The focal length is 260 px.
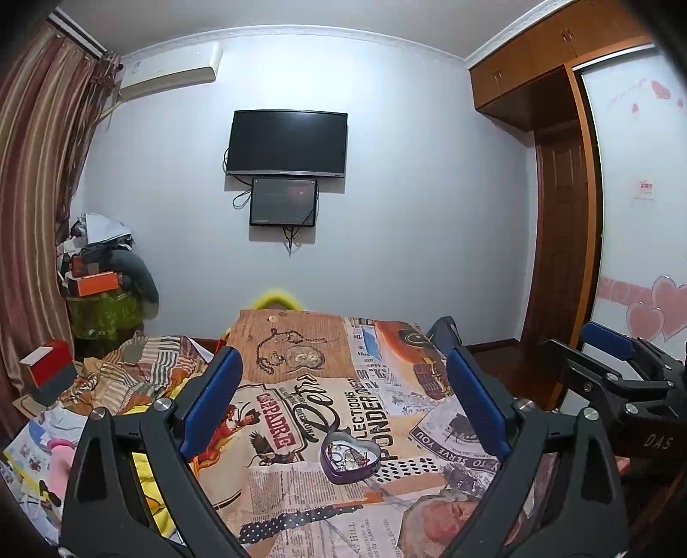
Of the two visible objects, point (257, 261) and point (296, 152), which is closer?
point (296, 152)

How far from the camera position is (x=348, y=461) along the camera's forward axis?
356 mm

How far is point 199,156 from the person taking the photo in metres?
1.420

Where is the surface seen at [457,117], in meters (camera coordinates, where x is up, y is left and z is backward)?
(1.254, -0.892, -1.661)

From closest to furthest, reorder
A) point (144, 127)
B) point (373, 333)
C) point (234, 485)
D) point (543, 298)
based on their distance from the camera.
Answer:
point (234, 485) → point (373, 333) → point (144, 127) → point (543, 298)

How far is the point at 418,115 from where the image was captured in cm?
161.3

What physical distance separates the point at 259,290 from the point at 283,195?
62.2 cm

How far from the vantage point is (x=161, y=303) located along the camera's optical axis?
5.022ft

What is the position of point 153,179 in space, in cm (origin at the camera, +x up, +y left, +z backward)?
(67.3, 132.1, -137.5)

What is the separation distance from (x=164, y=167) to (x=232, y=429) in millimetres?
1729

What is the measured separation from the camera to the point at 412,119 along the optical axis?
161.3 centimetres

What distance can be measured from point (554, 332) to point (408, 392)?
1.841m

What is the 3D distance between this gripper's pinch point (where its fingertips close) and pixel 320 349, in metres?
0.789

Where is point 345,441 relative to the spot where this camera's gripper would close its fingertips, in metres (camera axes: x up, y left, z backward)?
(-0.254, -0.002, -0.269)

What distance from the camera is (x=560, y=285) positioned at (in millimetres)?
1600

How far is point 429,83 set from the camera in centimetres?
157.4

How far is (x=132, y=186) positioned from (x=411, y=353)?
6.650 feet

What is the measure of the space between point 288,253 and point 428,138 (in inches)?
50.58

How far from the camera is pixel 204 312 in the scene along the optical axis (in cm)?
160.5

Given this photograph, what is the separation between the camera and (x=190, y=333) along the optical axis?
160.7cm

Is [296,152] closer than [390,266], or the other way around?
[296,152]

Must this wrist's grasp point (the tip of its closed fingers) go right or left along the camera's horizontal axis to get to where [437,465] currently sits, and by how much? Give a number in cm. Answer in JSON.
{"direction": "right", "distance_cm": 17.0}

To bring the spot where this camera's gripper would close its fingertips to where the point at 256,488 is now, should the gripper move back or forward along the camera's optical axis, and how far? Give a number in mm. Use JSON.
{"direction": "forward", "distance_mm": 180}

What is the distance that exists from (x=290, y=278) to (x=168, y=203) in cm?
99.9

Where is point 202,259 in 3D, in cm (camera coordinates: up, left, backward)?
(11.5, 92.5, -154.5)

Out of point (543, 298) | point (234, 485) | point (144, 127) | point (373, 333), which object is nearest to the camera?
point (234, 485)

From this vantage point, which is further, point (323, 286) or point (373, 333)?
point (323, 286)
